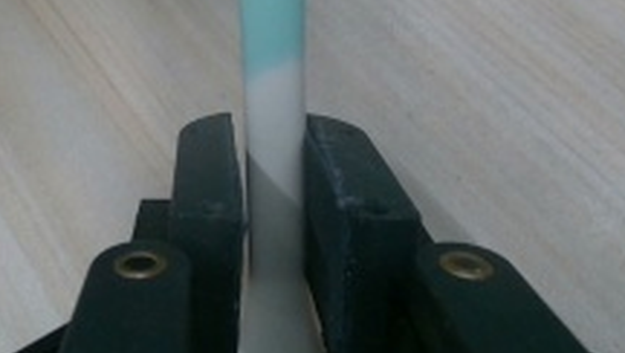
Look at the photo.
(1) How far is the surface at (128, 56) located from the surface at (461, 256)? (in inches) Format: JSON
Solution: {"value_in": 3.7}
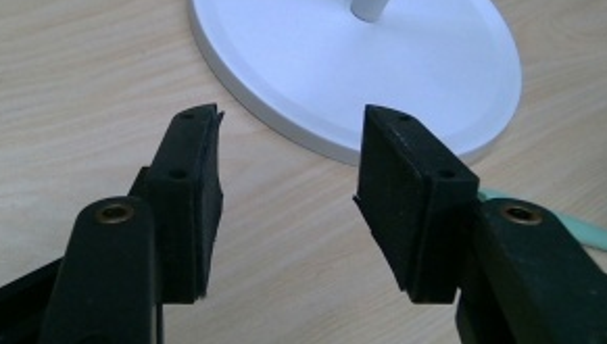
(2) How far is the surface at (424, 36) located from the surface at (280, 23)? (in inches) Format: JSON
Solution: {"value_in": 3.7}
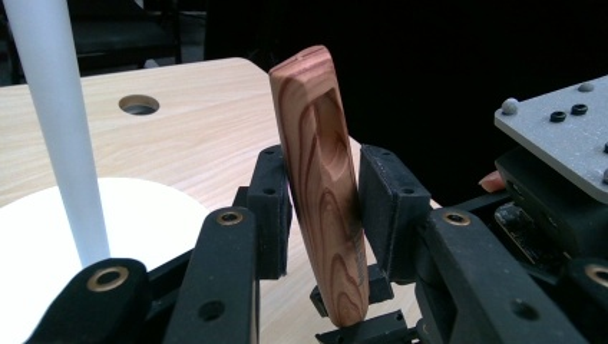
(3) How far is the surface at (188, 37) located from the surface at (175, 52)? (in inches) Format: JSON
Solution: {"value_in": 43.8}
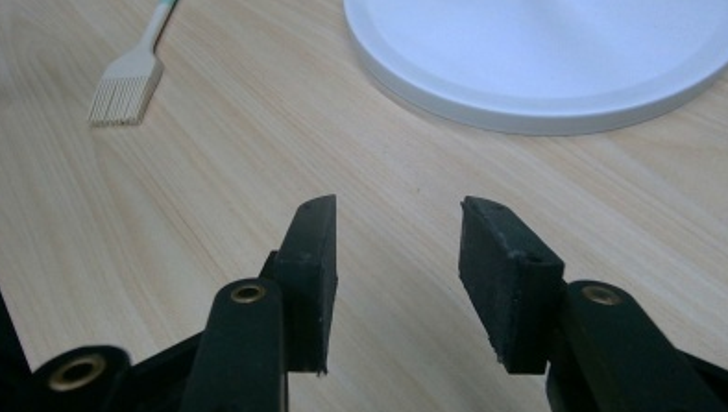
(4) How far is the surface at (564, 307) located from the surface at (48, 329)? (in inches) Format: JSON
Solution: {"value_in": 7.7}
